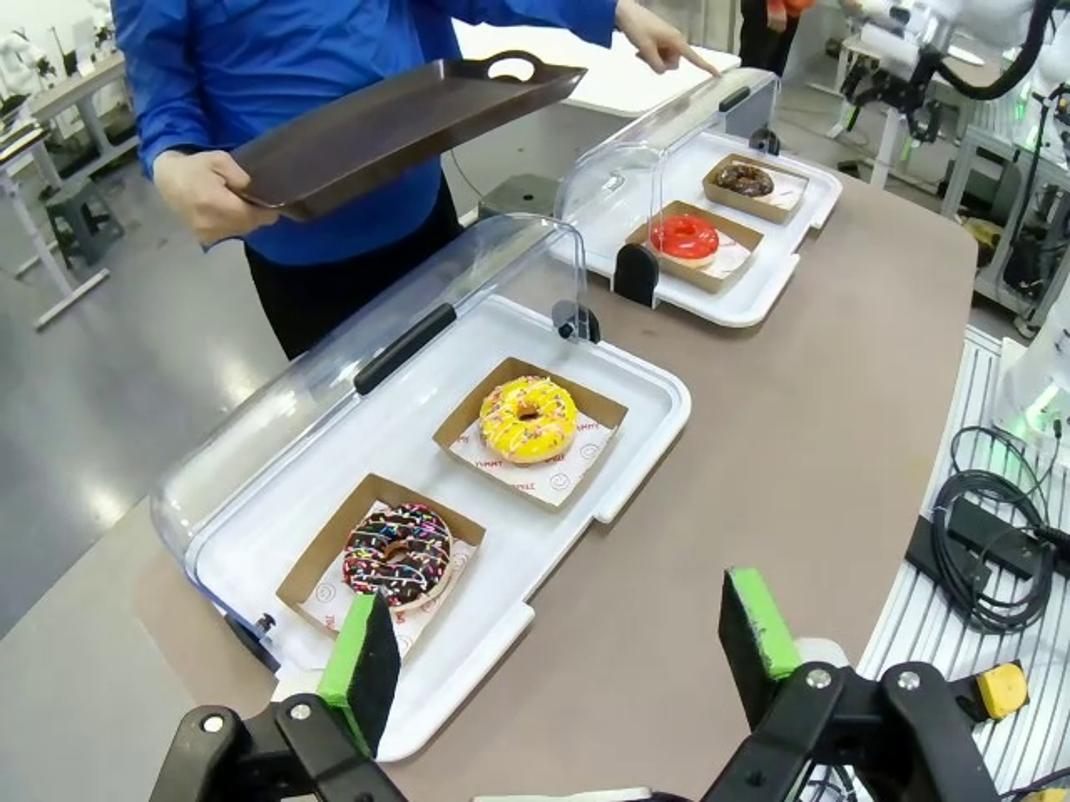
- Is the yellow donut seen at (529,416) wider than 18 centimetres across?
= No
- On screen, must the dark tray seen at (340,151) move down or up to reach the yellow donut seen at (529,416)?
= down
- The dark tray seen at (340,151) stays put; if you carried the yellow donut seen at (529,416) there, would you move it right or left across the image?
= left
